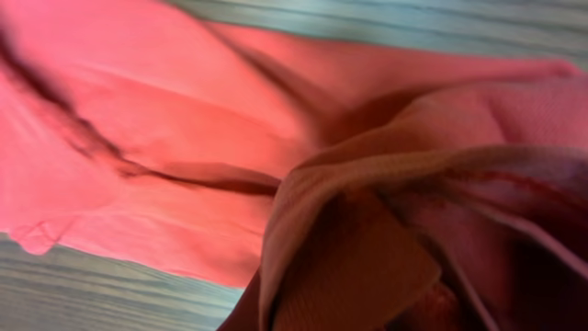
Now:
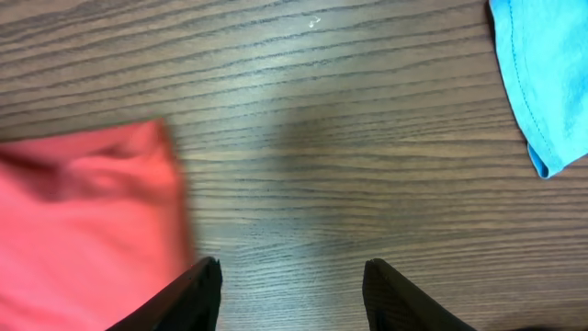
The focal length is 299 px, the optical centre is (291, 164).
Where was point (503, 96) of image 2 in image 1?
out of view
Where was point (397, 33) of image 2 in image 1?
out of view
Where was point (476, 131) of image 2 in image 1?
out of view
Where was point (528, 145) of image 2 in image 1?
out of view
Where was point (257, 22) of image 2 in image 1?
out of view
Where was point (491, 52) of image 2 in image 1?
out of view
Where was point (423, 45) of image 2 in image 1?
out of view
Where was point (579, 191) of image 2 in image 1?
out of view
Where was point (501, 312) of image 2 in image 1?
out of view
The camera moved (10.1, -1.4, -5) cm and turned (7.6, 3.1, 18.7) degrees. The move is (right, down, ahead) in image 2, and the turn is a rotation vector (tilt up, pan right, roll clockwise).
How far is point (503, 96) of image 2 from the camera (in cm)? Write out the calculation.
Same point in image 1: out of view, so can't triangulate
Depth: about 19.4 cm
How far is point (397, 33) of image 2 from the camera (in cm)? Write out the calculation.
Same point in image 1: out of view, so can't triangulate
Depth: about 18.6 cm
